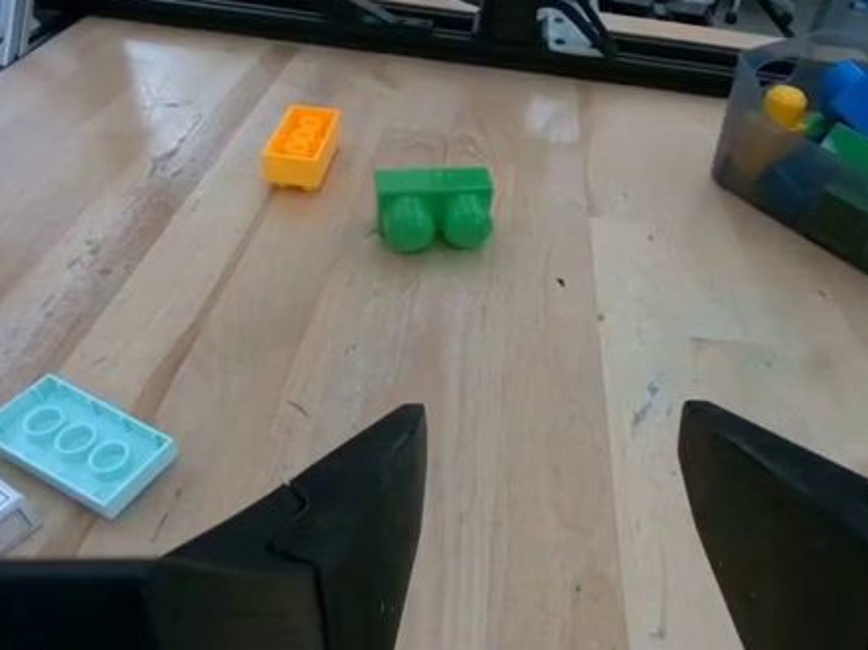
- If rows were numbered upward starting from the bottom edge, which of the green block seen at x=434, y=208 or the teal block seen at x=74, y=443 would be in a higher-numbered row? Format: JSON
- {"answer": "the green block"}
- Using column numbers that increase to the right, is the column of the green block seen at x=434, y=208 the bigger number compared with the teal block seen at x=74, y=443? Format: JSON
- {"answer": "yes"}
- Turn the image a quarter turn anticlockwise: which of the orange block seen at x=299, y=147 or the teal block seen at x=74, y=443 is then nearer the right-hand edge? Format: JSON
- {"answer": "the teal block"}
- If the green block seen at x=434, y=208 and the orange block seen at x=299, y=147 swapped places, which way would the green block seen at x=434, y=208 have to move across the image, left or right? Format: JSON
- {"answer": "left"}
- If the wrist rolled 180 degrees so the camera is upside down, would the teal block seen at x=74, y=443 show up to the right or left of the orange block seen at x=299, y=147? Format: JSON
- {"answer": "right"}
